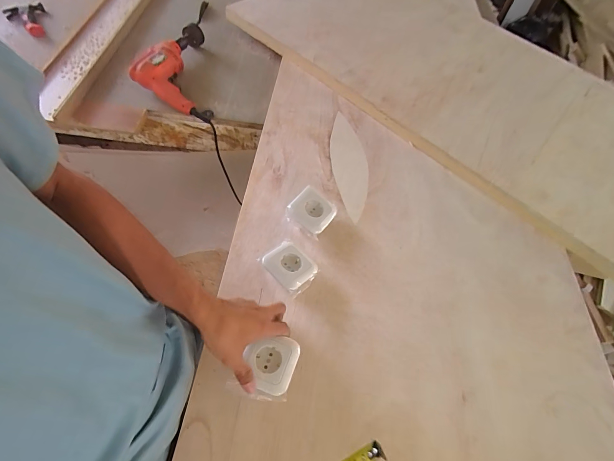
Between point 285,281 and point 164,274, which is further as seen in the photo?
point 285,281

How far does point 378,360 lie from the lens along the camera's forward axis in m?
0.510

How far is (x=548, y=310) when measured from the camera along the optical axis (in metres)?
0.579

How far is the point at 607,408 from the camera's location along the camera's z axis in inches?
19.44

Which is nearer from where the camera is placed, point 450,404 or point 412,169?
point 450,404

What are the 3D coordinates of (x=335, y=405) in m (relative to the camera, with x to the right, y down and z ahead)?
(0.044, 0.269, 0.475)

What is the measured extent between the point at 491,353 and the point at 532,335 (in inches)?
3.70

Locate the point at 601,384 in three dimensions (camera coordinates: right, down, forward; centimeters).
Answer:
(48.9, 25.6, 51.2)

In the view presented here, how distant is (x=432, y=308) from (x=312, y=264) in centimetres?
23.5

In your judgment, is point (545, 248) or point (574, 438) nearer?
point (574, 438)

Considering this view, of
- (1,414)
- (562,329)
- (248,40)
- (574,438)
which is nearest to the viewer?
(1,414)

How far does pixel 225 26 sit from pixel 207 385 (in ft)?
3.441

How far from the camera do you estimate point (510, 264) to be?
61.3 cm

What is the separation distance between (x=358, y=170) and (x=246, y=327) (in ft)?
1.481

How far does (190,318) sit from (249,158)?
2.080 ft

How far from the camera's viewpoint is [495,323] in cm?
55.7

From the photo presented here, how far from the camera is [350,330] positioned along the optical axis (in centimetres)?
53.5

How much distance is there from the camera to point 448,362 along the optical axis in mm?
518

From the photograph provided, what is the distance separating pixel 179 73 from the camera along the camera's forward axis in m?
0.871

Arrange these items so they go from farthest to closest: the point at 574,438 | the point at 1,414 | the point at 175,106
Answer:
the point at 175,106
the point at 574,438
the point at 1,414

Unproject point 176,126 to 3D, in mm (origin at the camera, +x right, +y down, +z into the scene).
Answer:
(-362, -289, 856)

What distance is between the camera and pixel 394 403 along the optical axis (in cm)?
47.8

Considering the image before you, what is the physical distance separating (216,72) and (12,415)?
3.029 ft
